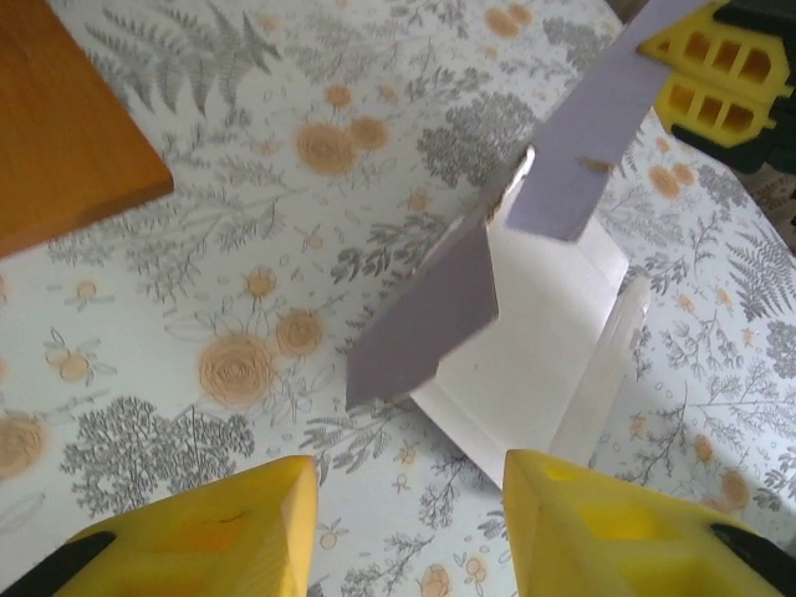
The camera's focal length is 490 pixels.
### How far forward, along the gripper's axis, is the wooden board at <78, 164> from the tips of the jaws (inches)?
Something like 8 inches.

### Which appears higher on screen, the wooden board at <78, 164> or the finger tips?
In the photo, the wooden board at <78, 164> appears higher than the finger tips.

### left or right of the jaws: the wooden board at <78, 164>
Left, judging by the image.

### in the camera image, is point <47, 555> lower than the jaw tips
Yes.

